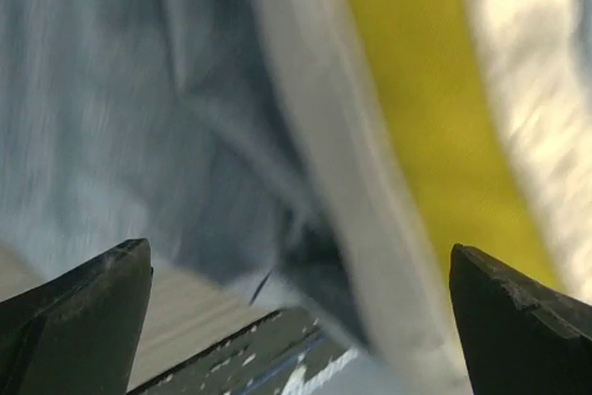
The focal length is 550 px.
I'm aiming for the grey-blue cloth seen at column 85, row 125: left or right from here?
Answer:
Left.
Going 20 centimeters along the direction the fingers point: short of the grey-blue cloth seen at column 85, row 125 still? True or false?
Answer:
False.
